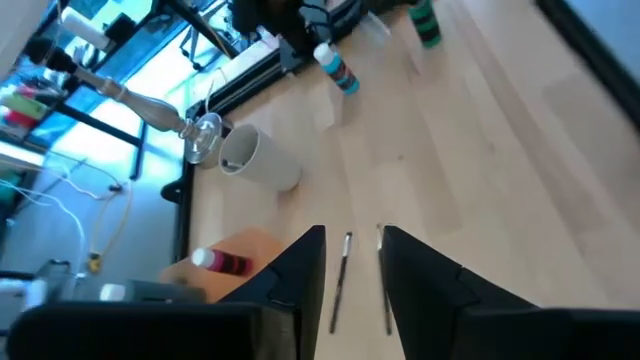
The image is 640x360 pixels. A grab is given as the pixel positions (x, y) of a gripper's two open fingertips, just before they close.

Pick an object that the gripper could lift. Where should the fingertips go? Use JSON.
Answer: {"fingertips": [[246, 187], [278, 137]]}

